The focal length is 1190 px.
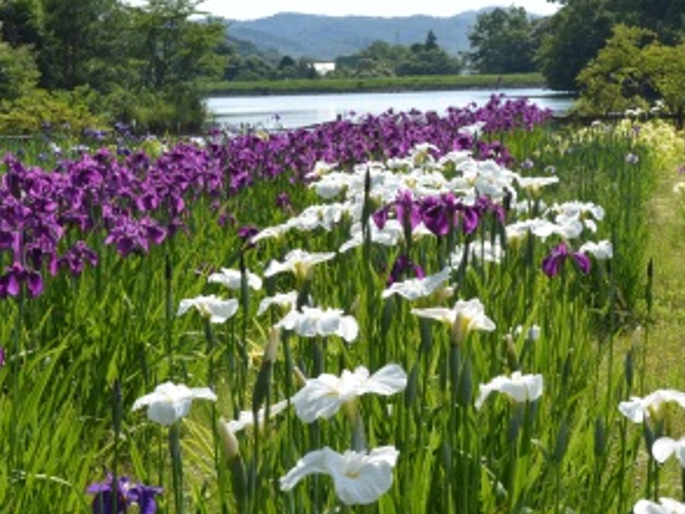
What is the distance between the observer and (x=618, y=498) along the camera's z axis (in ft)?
10.7

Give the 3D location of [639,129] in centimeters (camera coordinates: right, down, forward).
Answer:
(437, -187, 1736)

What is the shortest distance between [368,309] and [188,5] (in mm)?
42706

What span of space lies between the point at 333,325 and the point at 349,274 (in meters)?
2.12

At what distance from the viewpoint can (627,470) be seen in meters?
3.43

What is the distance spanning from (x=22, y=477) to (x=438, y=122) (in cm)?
899

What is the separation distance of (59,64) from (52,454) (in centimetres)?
4080

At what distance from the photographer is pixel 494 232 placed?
423cm

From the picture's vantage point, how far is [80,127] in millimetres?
24444

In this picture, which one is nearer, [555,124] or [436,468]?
[436,468]

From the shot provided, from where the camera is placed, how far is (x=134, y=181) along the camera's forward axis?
656 centimetres

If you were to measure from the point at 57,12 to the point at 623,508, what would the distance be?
42.6m

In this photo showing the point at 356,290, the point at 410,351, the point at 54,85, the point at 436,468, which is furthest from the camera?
the point at 54,85

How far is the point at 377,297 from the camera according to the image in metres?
4.26

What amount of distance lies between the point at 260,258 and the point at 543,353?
10.1 ft

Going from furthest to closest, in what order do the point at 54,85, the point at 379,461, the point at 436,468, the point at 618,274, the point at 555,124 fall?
the point at 54,85 > the point at 555,124 > the point at 618,274 > the point at 436,468 > the point at 379,461

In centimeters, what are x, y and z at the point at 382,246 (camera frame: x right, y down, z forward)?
(14, -4, 418)

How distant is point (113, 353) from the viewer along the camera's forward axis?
15.4ft

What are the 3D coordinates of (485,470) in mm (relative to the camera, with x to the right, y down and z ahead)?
(348, 521, 2881)

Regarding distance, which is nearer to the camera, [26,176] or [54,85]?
[26,176]

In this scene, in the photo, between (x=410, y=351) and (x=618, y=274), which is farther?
(x=618, y=274)

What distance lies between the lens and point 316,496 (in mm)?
1962

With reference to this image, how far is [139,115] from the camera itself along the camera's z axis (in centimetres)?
3694
